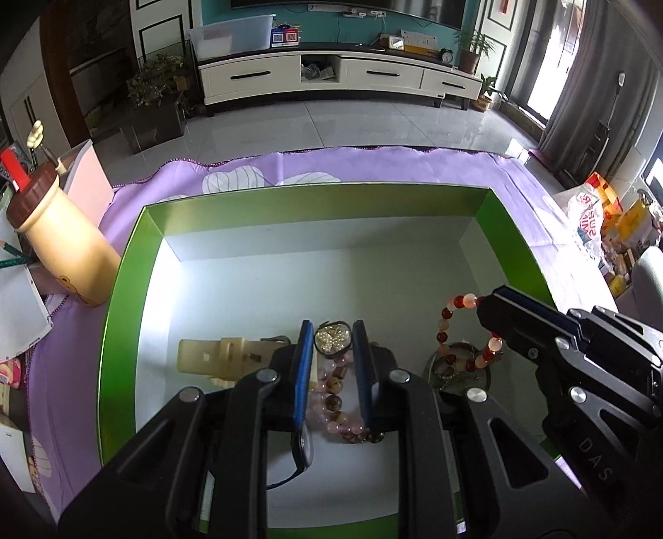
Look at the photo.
What's the distance to the spot at pixel (382, 221) from the camera position? Spell it out. eight inches
What's the distance to the spot at pixel (286, 145) from the camera position? Spell it out. forty-four inches
What's the distance to the spot at pixel (323, 289) from the camera position? Spell it out. eight inches
What's the distance to the spot at pixel (333, 112) from the camera position? Spell it out. fifty-three inches
